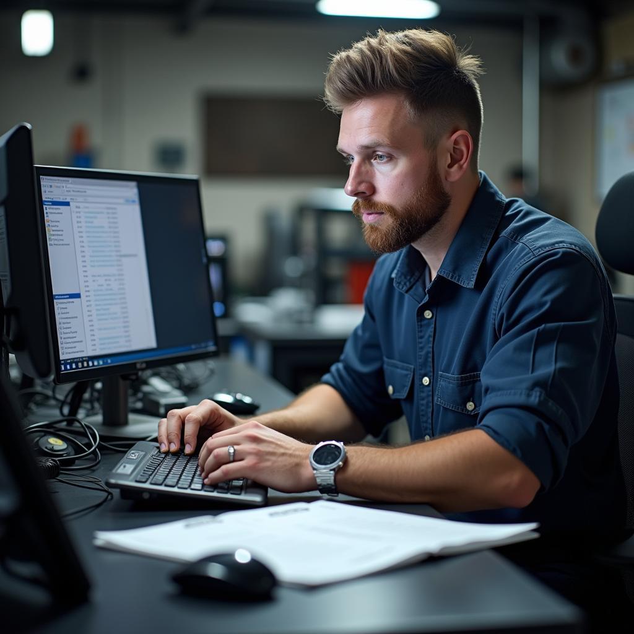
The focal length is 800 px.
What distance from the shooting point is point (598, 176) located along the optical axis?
674 centimetres

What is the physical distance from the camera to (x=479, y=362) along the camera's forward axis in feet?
4.25

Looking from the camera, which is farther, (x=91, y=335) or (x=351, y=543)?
(x=91, y=335)

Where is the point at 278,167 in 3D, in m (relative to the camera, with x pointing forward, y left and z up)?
(6.96, 0.33, 1.31)

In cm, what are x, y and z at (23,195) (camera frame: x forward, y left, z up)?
(107, 39, 16)

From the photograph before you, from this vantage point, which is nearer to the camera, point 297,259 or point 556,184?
point 297,259

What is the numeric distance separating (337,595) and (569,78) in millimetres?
6582

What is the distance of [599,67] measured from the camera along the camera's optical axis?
6.64 m

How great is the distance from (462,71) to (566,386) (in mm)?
669

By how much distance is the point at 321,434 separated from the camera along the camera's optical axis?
147cm

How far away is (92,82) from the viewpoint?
6.58m

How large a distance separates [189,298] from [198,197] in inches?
8.4

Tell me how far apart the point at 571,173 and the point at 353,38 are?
2.31 meters

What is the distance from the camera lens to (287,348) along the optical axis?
3.42m

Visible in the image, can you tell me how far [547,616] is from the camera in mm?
629

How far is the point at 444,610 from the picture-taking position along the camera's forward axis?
0.65 m

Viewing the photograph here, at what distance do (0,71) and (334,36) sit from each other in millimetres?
2814

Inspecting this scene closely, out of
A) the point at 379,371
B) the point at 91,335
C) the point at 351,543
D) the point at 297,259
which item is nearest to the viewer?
the point at 351,543

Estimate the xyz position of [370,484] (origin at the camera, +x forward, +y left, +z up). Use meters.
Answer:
(0.98, -0.07, -0.21)

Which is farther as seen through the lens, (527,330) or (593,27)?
(593,27)

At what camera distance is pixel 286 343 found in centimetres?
341

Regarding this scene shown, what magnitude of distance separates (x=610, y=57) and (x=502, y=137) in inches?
46.3

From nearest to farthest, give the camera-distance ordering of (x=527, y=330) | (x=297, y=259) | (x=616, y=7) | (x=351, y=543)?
(x=351, y=543) < (x=527, y=330) < (x=297, y=259) < (x=616, y=7)
